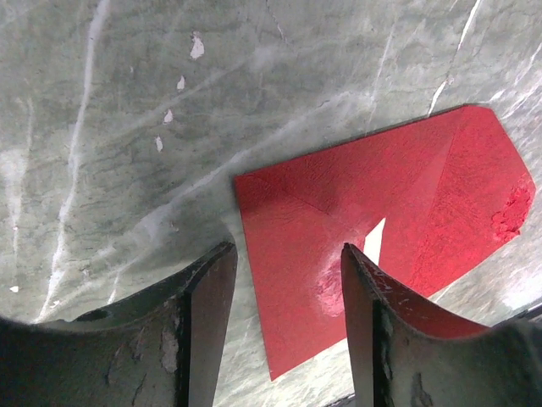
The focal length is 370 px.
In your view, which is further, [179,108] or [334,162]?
[334,162]

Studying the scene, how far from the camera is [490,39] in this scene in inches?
5.52

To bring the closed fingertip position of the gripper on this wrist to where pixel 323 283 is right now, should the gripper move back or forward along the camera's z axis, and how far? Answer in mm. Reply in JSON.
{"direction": "forward", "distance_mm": 47}

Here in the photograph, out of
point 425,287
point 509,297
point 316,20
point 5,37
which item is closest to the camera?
point 5,37

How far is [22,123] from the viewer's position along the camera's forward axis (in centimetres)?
9.5

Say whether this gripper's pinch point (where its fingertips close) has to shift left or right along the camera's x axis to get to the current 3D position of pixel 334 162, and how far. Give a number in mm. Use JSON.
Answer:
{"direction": "right", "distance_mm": 19}

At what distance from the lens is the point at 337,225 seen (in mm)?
171

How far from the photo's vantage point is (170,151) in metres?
0.116

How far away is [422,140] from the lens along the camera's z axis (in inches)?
6.31

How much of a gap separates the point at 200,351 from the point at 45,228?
60 millimetres

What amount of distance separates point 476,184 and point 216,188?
0.146 metres

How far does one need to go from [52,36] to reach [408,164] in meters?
0.140

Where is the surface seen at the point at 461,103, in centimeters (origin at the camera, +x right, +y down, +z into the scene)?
(8.5, -4.5, 15.7)

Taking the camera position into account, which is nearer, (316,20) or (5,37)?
(5,37)

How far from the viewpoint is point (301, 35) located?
0.109 meters

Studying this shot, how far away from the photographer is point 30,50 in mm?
86

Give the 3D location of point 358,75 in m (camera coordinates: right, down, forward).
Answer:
(0.031, -0.045, 0.126)

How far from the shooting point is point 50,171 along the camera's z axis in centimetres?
10.5

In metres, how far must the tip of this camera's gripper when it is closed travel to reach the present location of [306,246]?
0.024

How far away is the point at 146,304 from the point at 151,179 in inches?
1.82

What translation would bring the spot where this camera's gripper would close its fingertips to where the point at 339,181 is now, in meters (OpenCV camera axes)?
(0.022, -0.028, 0.004)

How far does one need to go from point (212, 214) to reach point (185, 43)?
0.200 feet

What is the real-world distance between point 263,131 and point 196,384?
0.078 m

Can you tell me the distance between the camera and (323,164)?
5.66 inches

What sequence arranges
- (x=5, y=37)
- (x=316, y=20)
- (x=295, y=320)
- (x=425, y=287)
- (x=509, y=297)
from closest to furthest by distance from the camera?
(x=5, y=37) < (x=316, y=20) < (x=295, y=320) < (x=425, y=287) < (x=509, y=297)

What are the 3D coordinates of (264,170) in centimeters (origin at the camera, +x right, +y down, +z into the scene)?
(-0.2, -1.2, 13.4)

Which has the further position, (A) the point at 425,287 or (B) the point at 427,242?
(A) the point at 425,287
